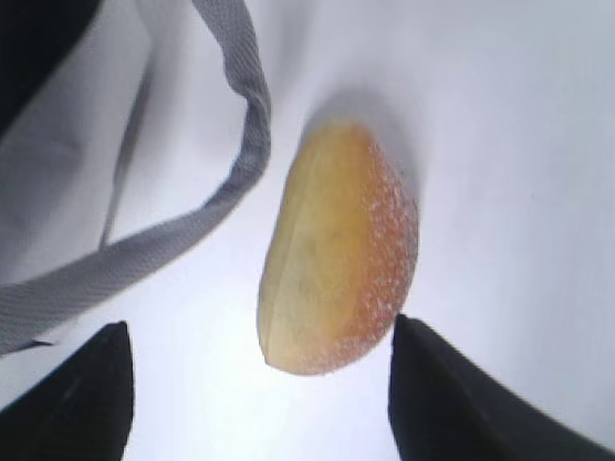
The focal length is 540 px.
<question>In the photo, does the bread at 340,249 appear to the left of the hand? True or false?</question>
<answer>False.</answer>
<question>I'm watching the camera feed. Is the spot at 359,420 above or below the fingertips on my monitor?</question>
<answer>Below.</answer>
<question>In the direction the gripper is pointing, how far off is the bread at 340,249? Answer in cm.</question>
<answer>~9.3cm.</answer>
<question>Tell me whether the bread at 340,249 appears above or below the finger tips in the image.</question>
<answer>Above.</answer>
